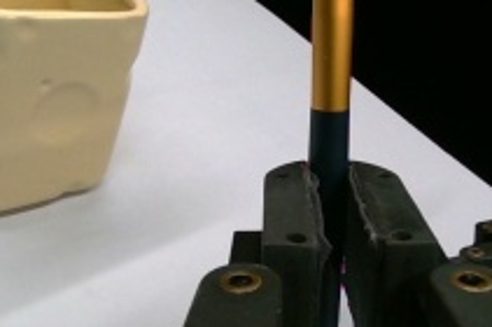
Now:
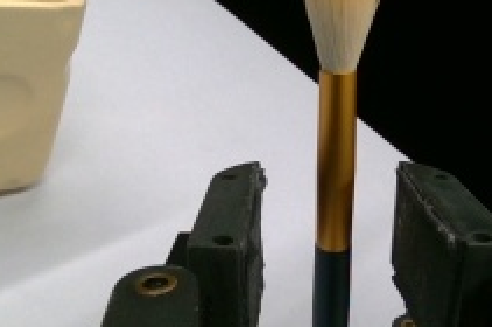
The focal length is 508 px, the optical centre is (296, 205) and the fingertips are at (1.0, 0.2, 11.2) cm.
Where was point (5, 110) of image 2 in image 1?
[73, 116]
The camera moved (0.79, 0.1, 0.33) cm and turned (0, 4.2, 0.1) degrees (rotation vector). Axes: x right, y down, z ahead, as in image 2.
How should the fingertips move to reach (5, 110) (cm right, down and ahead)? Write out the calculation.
In image 1: (73, 116)
Lens distortion: small
Corrected for the turn = (73, 116) rotated by (0, -4.2, -0.1) degrees = (27, 113)
Shift in x = 27 - 5 = 22 px
Pixels from centre = 27 - 296 = -269 px
Depth = (focal length × move right - pixels from centre × move ahead) / shift = (508 × 0.79 - (-269) × 0.33) / 22 = (401.32 - (-88.77)) / 22 = 490.09 / 22 = 22.3 cm
Right of the camera = (x - centre x) × depth / focal length = (5 - 296) × 22.3 / 508 = -12.8 cm
Down from the camera = (y - centre y) × depth / focal length = (110 - 205) × 22.3 / 508 = -4.2 cm
From the fingertips = (right, down, depth) - fingertips = (-12.8, -4.2, 22.3) - (1.0, 0.2, 11.2) = (-13.8, -4.4, 11.1) cm
Would the fingertips close on that exact spot? no
